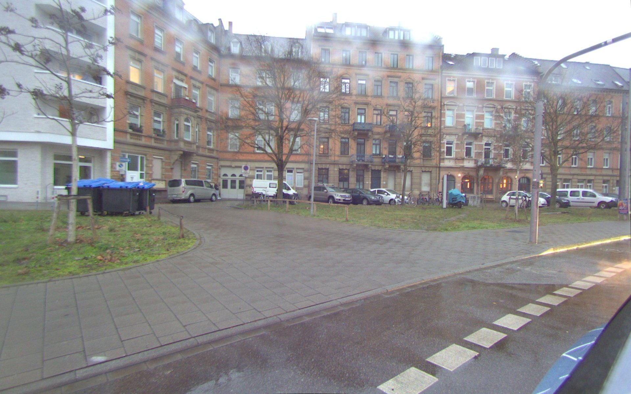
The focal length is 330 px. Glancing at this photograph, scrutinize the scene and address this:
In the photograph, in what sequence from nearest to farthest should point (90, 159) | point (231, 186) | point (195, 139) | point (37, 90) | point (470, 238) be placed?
point (37, 90), point (470, 238), point (90, 159), point (195, 139), point (231, 186)

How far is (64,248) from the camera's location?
6.63m

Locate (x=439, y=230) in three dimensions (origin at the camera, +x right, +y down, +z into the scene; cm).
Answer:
(438, 123, 1114)

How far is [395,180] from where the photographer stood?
129ft

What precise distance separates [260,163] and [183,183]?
1206cm

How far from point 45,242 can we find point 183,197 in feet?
66.6

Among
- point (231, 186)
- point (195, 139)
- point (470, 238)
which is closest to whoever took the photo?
point (470, 238)

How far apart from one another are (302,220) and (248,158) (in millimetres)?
25109

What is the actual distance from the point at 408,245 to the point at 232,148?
104 feet

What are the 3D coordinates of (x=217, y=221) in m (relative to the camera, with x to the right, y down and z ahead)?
(-3.80, 1.08, 13.18)

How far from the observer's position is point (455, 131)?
3978 cm

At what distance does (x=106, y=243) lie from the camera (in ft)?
23.0

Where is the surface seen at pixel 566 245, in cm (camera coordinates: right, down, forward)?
(758, 150, 970)

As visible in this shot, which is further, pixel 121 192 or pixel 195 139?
pixel 195 139

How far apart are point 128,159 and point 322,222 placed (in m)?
18.3

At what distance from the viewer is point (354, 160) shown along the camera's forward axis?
3852 centimetres

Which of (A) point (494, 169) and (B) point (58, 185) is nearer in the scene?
(B) point (58, 185)

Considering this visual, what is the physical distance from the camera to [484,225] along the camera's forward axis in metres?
13.3

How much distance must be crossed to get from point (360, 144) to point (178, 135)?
2016 centimetres

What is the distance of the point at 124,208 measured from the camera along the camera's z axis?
13861 millimetres

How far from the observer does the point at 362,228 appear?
1117cm

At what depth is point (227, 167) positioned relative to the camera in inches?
1469

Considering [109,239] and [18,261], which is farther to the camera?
[109,239]
